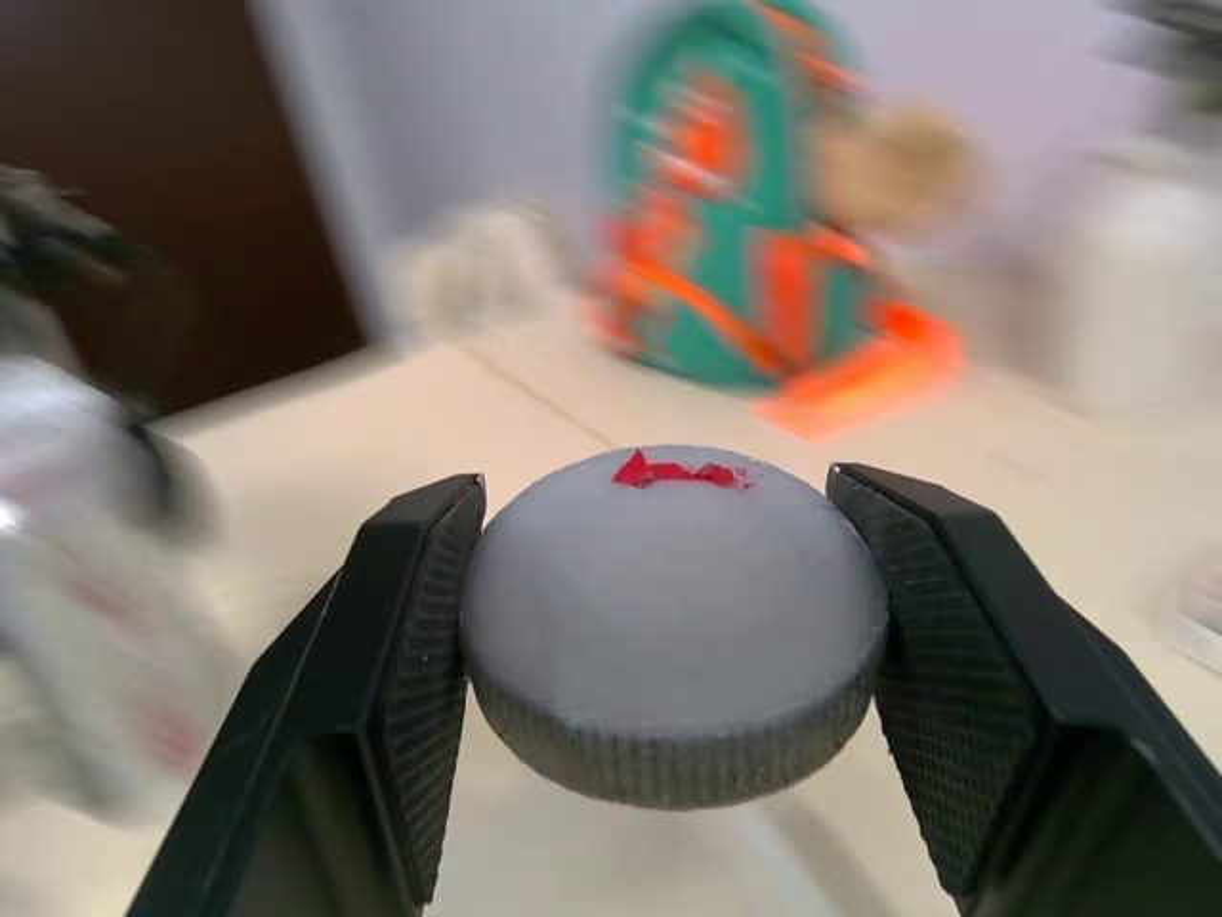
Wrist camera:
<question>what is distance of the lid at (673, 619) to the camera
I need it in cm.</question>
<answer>7.5</answer>
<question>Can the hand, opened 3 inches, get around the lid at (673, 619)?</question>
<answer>Yep.</answer>
